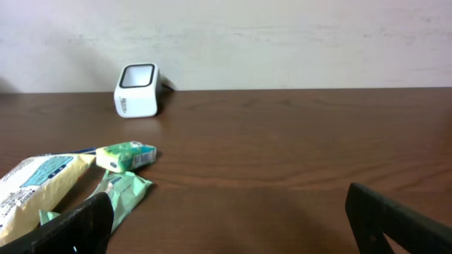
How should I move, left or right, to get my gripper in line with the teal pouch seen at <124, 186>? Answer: Left, that's it.
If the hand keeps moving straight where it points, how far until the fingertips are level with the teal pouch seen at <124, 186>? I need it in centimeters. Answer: Roughly 15.7cm ahead of the tips.
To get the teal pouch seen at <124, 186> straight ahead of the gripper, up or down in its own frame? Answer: It's down.
